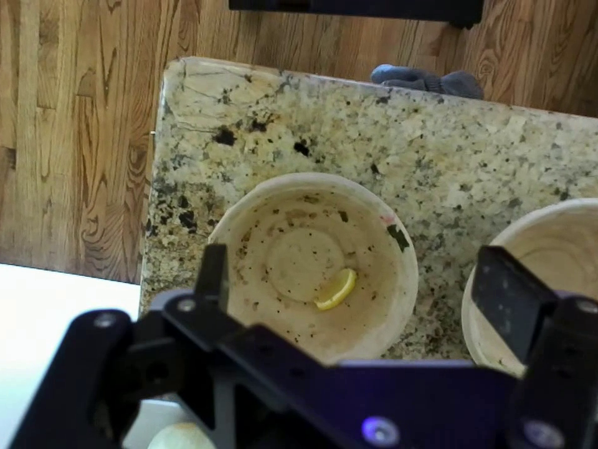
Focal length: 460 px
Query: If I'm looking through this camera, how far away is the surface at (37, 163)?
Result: Around 63.1 inches
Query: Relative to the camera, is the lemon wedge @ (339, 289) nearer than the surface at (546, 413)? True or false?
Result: False
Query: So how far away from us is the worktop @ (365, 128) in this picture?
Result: Around 18.5 inches
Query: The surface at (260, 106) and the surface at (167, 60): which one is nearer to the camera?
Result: The surface at (260, 106)
